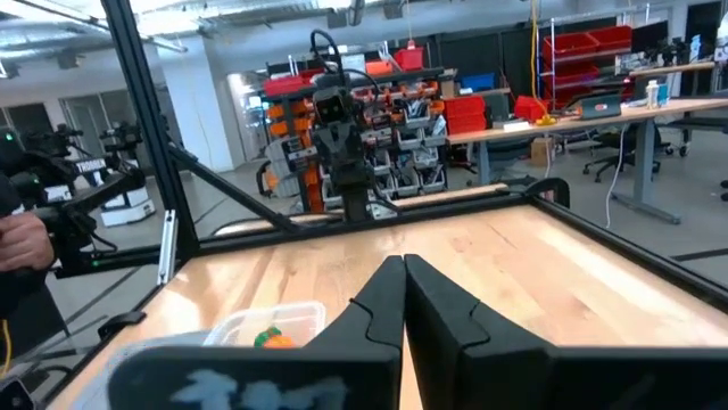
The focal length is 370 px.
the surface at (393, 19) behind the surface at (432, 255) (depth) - 170.4 in
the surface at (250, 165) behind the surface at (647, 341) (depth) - 199.4 in
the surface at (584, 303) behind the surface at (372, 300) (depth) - 14.1 in
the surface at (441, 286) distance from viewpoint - 3.2 in
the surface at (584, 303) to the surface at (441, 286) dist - 17.2 in
